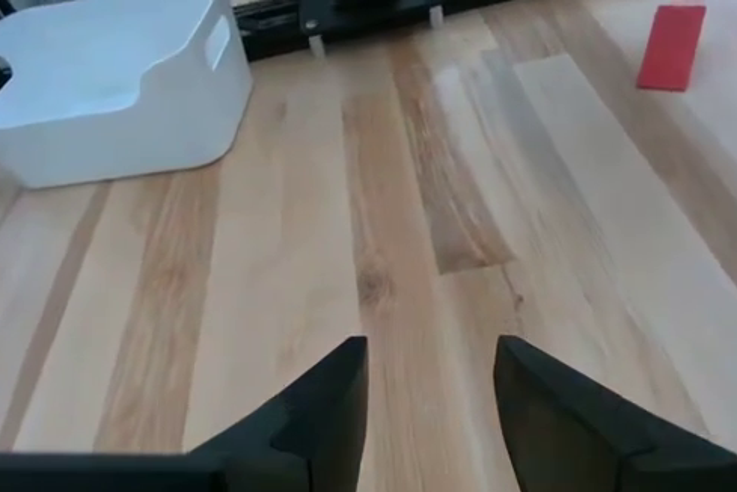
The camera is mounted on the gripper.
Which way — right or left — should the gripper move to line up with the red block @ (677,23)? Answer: right
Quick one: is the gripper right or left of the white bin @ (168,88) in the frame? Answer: right
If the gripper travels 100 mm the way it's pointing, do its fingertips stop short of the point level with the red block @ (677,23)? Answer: yes
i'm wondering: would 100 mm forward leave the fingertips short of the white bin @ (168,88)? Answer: yes
